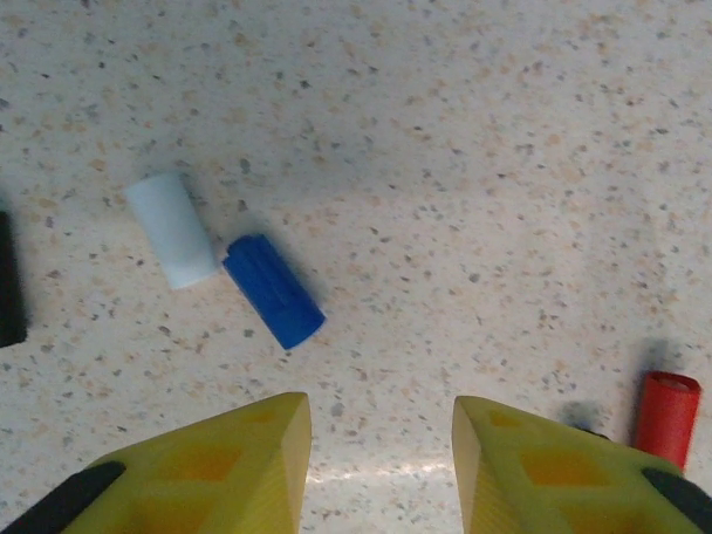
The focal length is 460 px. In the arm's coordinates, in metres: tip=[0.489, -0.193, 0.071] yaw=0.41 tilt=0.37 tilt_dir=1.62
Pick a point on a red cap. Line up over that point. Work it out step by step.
Red cap: at (670, 402)
Spot straight below the gripper: (359, 336)
Gap right in the image ~ 0.101 m
Gap up in the image ~ -0.022 m
Image right, in the arm's axes = (cos(yaw), sin(yaw)) = (cos(0.41), sin(0.41)) = (0.917, 0.399)
Image up, in the arm's axes = (-sin(yaw), cos(yaw)) = (-0.399, 0.917)
Move = gap right * image right + gap up * image up = 0.101 * (0.917, 0.399) + (-0.022) * (-0.399, 0.917) = (0.101, 0.020) m
Target = tip + move = (0.489, -0.193) + (0.101, 0.020) = (0.590, -0.173) m
Length of the move = sqrt(0.101**2 + 0.020**2) = 0.103 m
Lined up already (within 0.02 m)? 0.103 >= 0.02, so no
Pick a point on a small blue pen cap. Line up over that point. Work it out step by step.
Small blue pen cap: at (253, 264)
Spot straight below the gripper: (359, 336)
Gap right in the image ~ -0.031 m
Gap up in the image ~ 0.027 m
Image right, in the arm's axes = (cos(yaw), sin(yaw)) = (cos(0.41), sin(0.41)) = (0.917, 0.399)
Image up, in the arm's axes = (-sin(yaw), cos(yaw)) = (-0.399, 0.917)
Move = gap right * image right + gap up * image up = -0.031 * (0.917, 0.399) + 0.027 * (-0.399, 0.917) = (-0.039, 0.012) m
Target = tip + move = (0.489, -0.193) + (-0.039, 0.012) = (0.450, -0.181) m
Length of the move = sqrt((-0.039)**2 + 0.012**2) = 0.041 m
Lined up already (within 0.02 m)? 0.041 >= 0.02, so no
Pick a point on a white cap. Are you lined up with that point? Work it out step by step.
White cap: at (157, 199)
Spot straight below the gripper: (359, 336)
Gap right in the image ~ -0.056 m
Gap up in the image ~ 0.045 m
Image right, in the arm's axes = (cos(yaw), sin(yaw)) = (cos(0.41), sin(0.41)) = (0.917, 0.399)
Image up, in the arm's axes = (-sin(yaw), cos(yaw)) = (-0.399, 0.917)
Move = gap right * image right + gap up * image up = -0.056 * (0.917, 0.399) + 0.045 * (-0.399, 0.917) = (-0.069, 0.019) m
Target = tip + move = (0.489, -0.193) + (-0.069, 0.019) = (0.420, -0.174) m
Length of the move = sqrt((-0.069)**2 + 0.019**2) = 0.072 m
Lined up (within 0.02 m)? 0.072 >= 0.02, so no
